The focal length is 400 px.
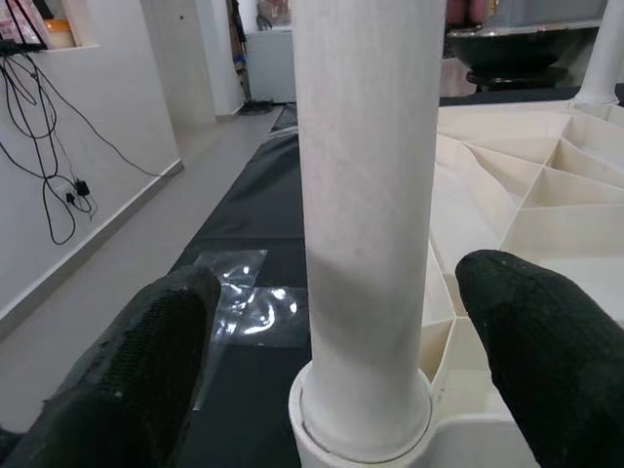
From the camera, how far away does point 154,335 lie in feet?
0.230

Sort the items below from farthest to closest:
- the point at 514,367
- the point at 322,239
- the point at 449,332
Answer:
the point at 449,332 → the point at 322,239 → the point at 514,367

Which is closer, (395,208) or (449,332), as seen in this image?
(395,208)

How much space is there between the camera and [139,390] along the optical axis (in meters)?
0.061

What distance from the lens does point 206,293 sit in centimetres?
8.8

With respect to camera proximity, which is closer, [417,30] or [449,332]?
[417,30]

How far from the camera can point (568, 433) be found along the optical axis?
2.46 inches

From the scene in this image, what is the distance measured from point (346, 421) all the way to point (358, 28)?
0.335 ft

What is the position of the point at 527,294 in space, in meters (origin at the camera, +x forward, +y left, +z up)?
(0.074, -0.040, -0.013)

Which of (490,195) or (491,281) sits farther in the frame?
(490,195)

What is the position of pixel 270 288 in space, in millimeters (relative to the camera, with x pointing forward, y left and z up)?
(267, 29, -40)

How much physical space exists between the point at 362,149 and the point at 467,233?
0.212 m

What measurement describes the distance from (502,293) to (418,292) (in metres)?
0.027

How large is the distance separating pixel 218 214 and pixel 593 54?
508 mm

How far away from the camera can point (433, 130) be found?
9.3 centimetres

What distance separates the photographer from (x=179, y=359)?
73 millimetres

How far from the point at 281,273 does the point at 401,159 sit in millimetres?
202

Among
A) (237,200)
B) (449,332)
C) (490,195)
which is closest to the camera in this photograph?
(449,332)

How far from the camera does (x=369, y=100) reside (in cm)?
8.4

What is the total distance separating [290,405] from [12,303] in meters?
1.458

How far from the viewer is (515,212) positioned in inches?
10.26

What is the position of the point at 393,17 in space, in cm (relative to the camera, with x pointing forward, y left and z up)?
(7.9, -1.6, 4.2)

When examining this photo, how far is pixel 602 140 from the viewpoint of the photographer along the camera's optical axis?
41.8cm
